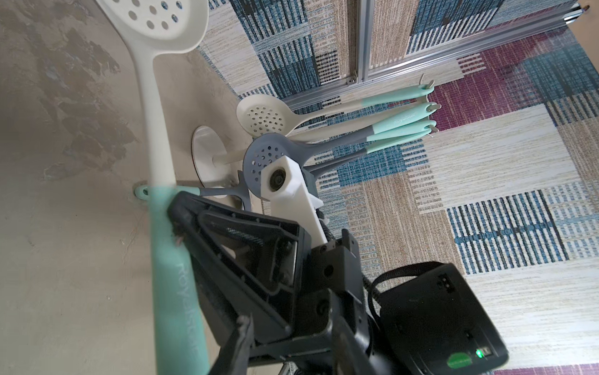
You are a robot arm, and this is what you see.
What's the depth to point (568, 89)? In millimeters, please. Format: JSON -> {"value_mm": 622}
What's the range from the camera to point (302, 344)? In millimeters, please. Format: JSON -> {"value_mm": 114}
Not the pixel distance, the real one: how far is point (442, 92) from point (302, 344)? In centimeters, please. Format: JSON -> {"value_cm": 78.8}
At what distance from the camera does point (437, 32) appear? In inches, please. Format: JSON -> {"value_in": 25.7}
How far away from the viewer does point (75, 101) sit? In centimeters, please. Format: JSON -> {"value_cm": 23.8}
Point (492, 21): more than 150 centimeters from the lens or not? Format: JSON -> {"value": false}
